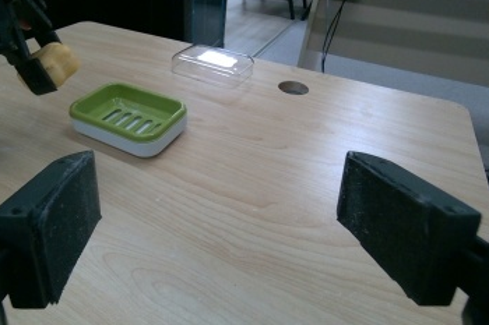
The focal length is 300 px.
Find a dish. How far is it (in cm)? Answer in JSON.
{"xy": [129, 116], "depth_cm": 40.7}
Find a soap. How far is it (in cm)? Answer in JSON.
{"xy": [56, 59], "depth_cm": 32.4}
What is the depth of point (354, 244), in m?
0.270
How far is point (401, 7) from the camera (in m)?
1.190
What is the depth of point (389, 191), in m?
0.079
